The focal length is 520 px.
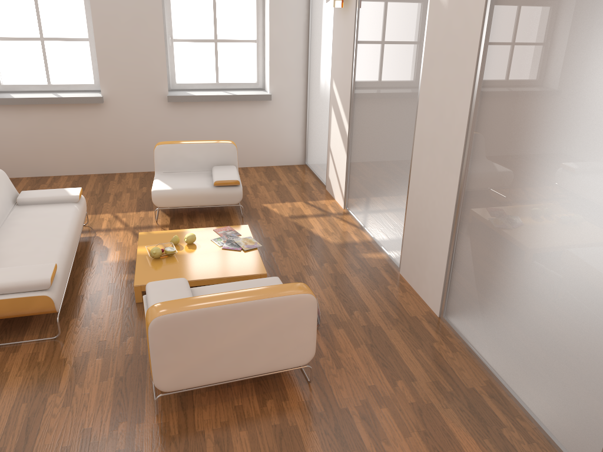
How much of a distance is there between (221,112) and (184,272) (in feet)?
11.1

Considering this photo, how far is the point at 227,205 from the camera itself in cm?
542

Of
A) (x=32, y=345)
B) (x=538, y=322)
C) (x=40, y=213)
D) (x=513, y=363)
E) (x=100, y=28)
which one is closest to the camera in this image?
(x=538, y=322)

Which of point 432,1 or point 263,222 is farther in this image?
point 263,222

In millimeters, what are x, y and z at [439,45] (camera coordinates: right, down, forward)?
(936, -1233, 3557)

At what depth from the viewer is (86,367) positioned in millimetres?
3221

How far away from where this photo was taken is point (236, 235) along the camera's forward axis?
4736 mm

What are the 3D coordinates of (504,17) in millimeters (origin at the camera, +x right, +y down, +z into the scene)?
(1122, -1148, 2880)

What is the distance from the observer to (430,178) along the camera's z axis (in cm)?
381

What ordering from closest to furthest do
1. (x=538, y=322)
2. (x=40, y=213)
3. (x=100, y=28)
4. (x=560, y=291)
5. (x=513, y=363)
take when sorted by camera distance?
(x=560, y=291), (x=538, y=322), (x=513, y=363), (x=40, y=213), (x=100, y=28)

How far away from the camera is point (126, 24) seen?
245 inches

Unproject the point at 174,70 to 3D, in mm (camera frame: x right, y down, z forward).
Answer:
(-1675, -2047, 6863)

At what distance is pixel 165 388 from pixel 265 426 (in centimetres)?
57

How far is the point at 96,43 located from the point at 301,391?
16.7 ft

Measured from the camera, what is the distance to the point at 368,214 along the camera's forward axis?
5156mm

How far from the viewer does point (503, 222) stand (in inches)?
119

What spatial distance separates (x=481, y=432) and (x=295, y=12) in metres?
5.52

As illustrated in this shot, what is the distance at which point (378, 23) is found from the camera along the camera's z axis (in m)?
4.57

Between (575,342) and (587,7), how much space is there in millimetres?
1550

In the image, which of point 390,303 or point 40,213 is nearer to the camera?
point 390,303

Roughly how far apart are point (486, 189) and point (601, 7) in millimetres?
1181

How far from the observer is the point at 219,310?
8.83 feet

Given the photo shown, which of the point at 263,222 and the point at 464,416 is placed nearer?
the point at 464,416
